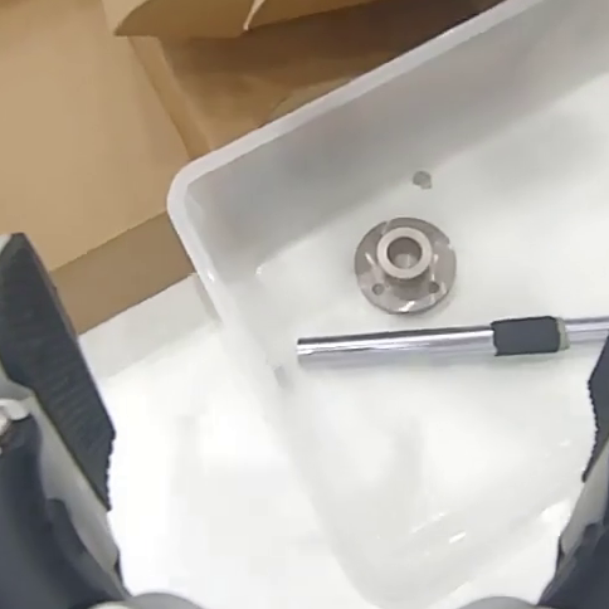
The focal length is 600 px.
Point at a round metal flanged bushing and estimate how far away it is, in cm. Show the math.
Pixel: (405, 261)
Opposite edges: (354, 266), (456, 266)
Span in pixels = 456 - 354 = 102 px
True span ≈ 5.7 cm
Depth = focal length × true span / span in pixels = 600 × 5.7 / 102 = 33.5 cm
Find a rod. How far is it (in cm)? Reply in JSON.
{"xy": [545, 335], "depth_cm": 30.6}
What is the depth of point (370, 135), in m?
0.31
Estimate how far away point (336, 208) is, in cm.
35.6
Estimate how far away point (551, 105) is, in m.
0.37
